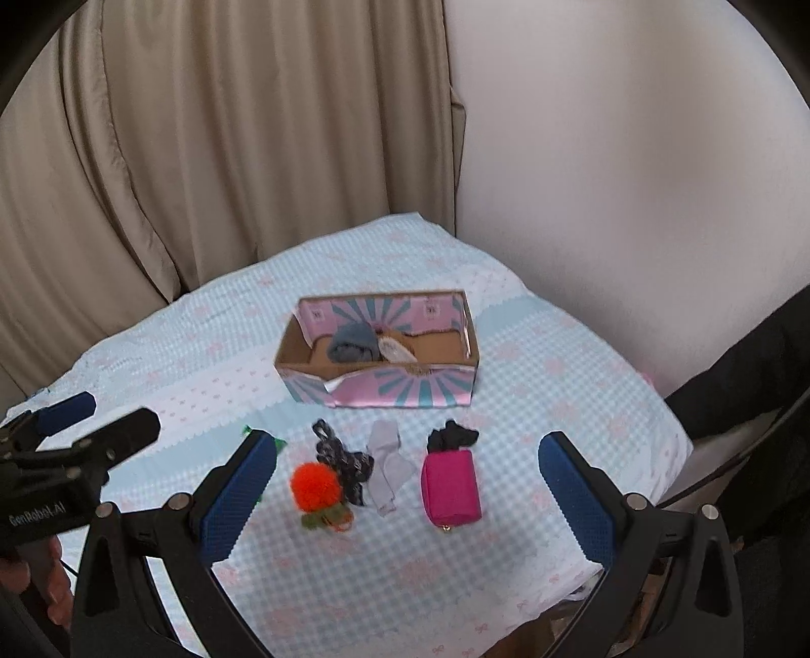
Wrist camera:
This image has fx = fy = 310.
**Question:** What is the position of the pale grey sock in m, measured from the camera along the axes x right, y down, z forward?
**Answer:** (-0.027, 0.177, 0.423)

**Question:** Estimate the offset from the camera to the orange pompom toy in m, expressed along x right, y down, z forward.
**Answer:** (-0.113, 0.178, 0.354)

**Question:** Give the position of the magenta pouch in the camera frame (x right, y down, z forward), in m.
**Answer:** (0.056, 0.177, 0.360)

